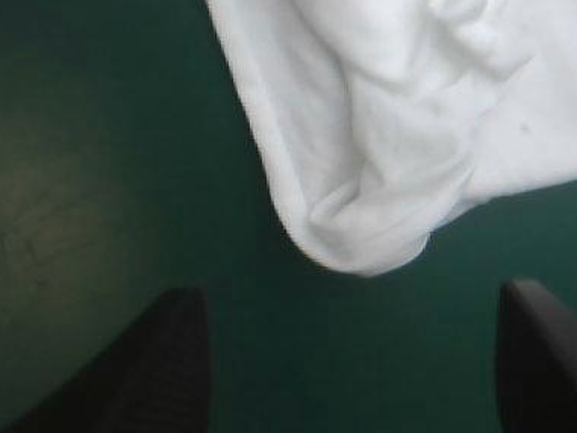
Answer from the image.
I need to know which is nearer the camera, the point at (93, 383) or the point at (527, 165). I'd say the point at (93, 383).
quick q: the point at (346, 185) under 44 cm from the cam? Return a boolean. True
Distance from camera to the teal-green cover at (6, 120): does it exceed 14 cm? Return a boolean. True
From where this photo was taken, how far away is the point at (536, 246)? 22.6 cm or so.
